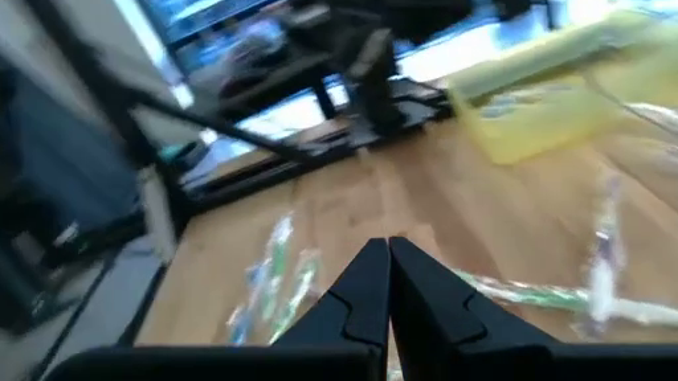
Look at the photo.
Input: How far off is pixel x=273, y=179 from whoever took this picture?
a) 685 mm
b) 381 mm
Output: a) 685 mm
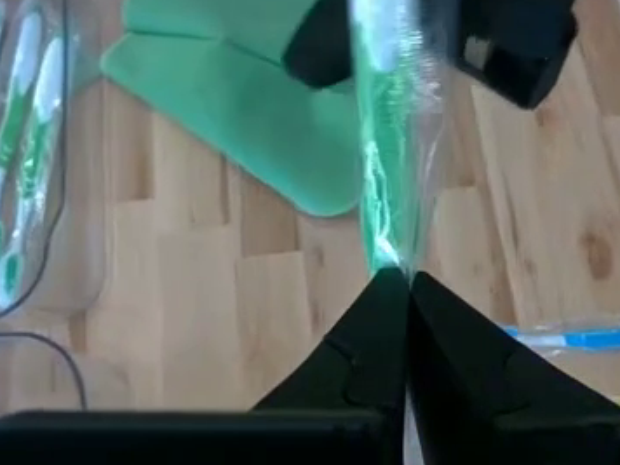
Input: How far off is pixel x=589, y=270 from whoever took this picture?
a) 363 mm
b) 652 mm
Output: a) 363 mm
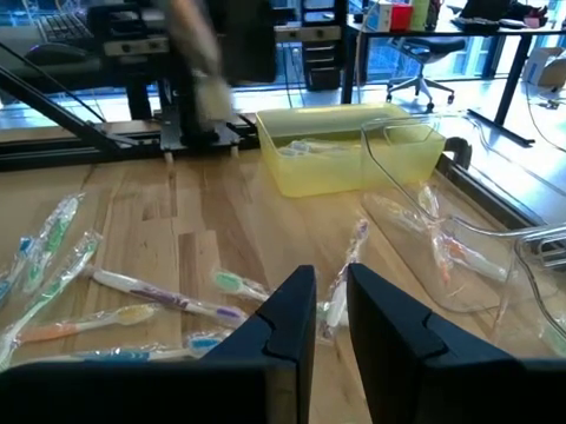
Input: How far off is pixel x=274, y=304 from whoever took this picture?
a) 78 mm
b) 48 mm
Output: a) 78 mm
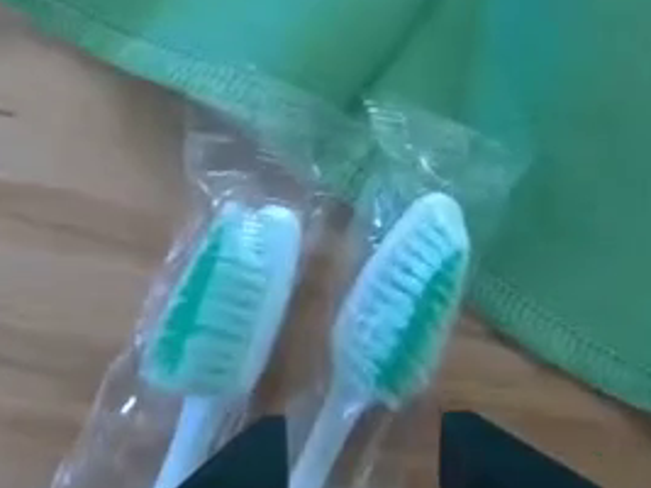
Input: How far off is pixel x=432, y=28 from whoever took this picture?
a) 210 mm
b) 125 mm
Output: b) 125 mm
